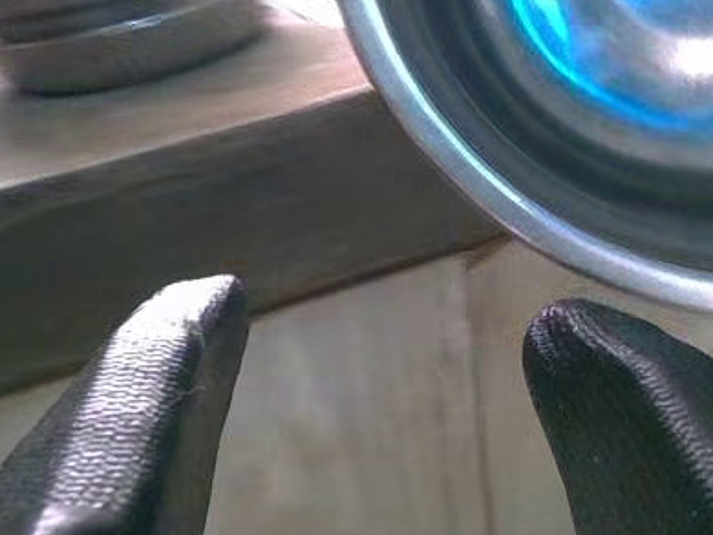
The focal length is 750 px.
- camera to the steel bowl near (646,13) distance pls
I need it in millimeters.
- 157 millimeters, roughly.
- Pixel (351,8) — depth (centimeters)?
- That's 11.7 centimeters.
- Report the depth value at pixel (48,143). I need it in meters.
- Maybe 0.296 meters.
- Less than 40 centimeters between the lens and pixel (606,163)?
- yes
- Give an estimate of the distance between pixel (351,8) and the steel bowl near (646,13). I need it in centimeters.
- 7.5 centimeters
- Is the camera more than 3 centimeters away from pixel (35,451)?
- yes
